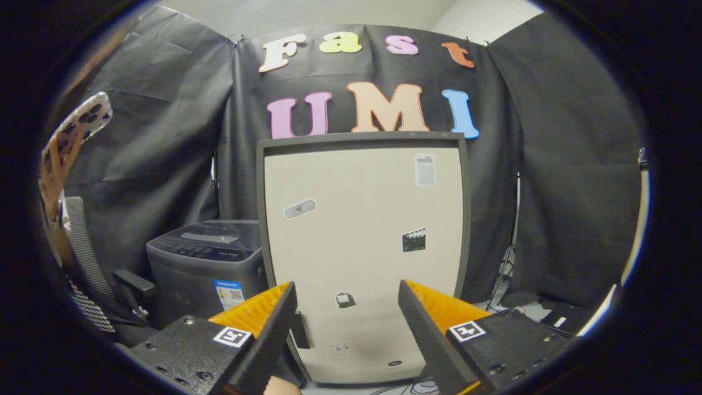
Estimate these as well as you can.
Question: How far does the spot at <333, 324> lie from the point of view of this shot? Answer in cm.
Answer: 31.1

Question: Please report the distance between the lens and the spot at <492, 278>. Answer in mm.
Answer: 801

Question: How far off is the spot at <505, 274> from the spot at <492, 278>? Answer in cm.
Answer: 9.8

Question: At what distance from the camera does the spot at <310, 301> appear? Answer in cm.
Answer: 30.9

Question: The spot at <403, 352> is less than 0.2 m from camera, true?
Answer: No.

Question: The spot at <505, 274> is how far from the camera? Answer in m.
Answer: 0.803

